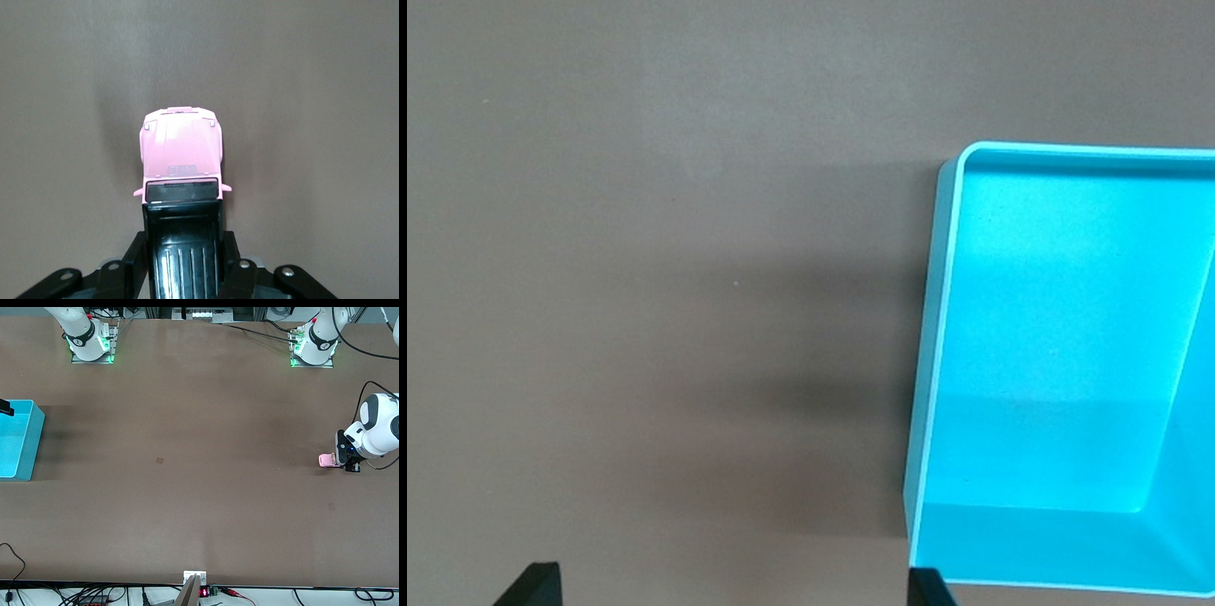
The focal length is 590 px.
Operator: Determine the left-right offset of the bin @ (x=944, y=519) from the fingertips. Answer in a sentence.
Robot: Measured left/right from the fingertips, the bin @ (x=944, y=519) sits 159 mm right.
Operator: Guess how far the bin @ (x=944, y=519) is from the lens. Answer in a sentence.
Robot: The distance between the lens and the bin @ (x=944, y=519) is 520 mm.
